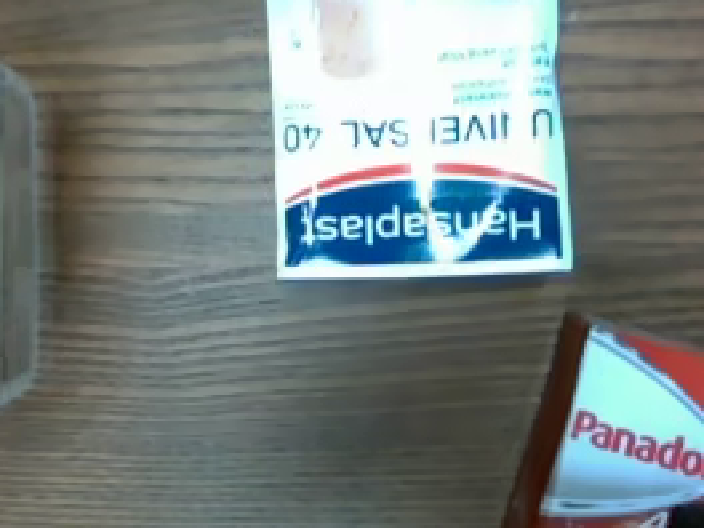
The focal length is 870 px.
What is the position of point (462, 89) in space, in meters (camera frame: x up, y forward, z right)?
(0.046, 0.234, 0.028)

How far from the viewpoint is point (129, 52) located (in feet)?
0.897

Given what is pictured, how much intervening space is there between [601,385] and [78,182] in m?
0.170

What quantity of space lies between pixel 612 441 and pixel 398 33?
12.4cm

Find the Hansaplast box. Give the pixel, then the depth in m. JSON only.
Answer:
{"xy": [425, 81], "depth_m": 0.235}

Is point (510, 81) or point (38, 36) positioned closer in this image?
point (510, 81)

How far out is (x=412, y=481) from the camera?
0.277 metres

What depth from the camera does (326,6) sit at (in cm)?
23.7

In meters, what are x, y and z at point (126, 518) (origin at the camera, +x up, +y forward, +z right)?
(-0.084, 0.281, -0.075)

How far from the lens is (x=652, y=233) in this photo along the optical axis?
271 millimetres

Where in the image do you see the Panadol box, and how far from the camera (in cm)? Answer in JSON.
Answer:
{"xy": [681, 481], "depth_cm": 24.4}

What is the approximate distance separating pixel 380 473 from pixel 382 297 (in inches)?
2.18

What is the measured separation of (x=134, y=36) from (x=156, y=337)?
9.9cm

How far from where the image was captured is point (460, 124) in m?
0.234

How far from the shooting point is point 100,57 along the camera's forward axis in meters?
0.274

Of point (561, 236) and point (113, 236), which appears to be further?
point (113, 236)

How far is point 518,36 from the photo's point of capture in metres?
0.231

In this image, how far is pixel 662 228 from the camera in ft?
0.888
